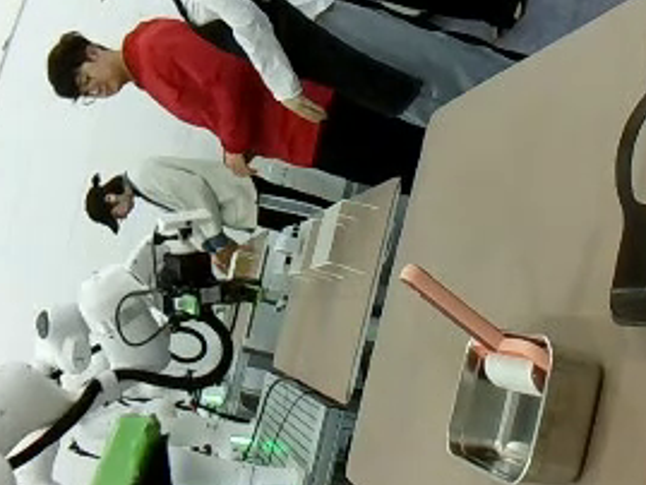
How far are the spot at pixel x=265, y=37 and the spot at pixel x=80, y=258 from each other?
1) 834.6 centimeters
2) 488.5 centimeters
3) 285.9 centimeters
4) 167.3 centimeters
3) 285.9 centimeters
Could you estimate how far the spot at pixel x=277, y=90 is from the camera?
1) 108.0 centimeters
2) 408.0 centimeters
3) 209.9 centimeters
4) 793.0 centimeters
3) 209.9 centimeters
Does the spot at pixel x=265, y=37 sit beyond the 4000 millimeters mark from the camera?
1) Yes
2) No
2) No
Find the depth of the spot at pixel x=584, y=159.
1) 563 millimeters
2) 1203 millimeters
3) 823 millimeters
3) 823 millimeters
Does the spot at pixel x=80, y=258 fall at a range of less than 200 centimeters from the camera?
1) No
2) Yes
1) No
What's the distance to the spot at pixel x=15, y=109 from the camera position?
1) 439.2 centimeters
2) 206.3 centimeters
1) 439.2 centimeters
